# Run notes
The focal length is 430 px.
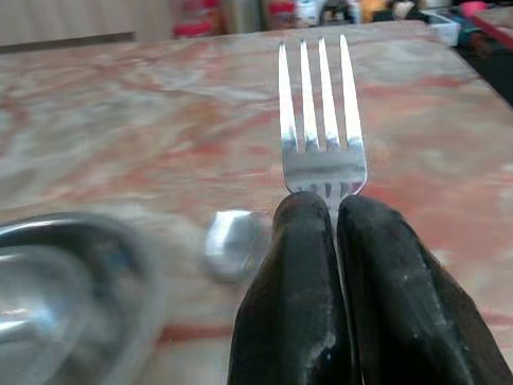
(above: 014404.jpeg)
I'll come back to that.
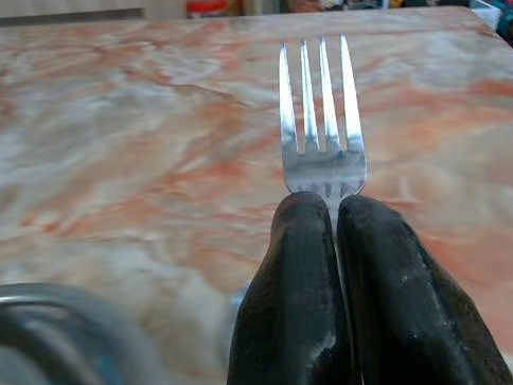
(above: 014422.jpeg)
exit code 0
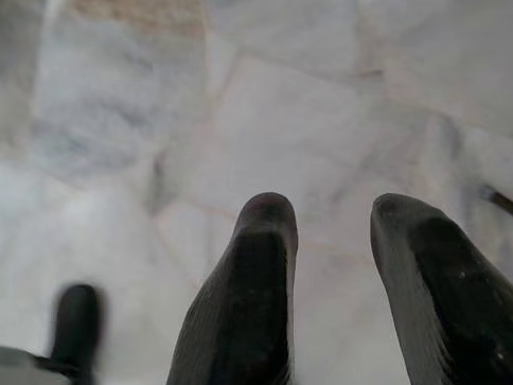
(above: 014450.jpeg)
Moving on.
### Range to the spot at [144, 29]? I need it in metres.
0.790

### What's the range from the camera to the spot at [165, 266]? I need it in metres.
0.683

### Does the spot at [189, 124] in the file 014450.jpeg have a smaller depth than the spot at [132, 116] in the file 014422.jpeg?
no

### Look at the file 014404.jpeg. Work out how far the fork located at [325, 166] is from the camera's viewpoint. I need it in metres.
0.121

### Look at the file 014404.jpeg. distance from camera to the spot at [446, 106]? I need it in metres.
0.393

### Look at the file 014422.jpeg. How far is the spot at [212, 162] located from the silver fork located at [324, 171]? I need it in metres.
0.209

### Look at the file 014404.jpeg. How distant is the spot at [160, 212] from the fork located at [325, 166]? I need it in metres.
0.202

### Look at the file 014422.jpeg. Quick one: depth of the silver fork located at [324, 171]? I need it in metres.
0.120

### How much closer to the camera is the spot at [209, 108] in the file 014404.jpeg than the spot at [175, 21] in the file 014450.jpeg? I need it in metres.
0.330

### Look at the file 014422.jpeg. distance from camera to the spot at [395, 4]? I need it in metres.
1.045

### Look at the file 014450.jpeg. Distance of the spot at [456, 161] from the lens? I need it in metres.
0.736

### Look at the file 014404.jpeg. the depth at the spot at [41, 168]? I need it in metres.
0.392

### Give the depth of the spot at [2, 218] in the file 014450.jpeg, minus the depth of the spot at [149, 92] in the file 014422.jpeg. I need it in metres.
0.255

